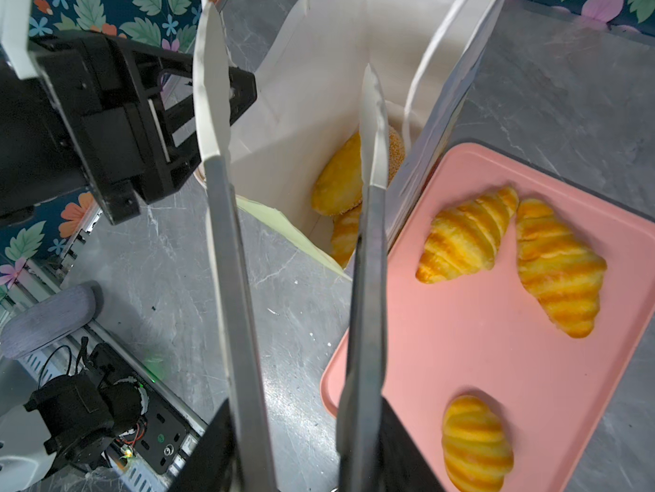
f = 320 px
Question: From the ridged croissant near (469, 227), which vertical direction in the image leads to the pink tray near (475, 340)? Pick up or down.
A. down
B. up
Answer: A. down

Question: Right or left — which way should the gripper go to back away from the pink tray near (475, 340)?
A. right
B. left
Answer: B. left

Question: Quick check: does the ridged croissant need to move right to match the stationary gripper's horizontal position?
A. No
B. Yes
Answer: A. No

